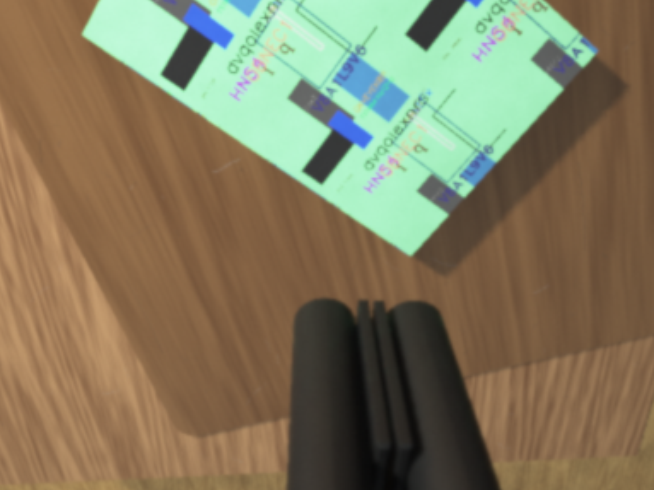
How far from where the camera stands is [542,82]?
283mm

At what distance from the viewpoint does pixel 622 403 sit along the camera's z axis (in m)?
0.40

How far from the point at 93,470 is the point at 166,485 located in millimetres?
1076

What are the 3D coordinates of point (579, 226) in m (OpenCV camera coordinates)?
(0.146, -0.011, 0.338)

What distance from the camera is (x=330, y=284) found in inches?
13.83

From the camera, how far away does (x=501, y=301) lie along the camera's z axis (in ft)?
1.18

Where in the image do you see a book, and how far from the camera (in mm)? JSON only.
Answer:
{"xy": [335, 24], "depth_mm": 268}

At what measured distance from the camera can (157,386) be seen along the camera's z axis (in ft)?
1.26

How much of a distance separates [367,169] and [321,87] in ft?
0.16

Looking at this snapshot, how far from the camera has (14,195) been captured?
32.1 centimetres

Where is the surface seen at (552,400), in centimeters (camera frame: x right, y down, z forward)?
(15.5, 10.7, 40.1)

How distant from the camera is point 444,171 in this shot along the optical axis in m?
0.30

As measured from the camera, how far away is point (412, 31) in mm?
270

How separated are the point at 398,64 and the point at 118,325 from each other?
23.2 cm
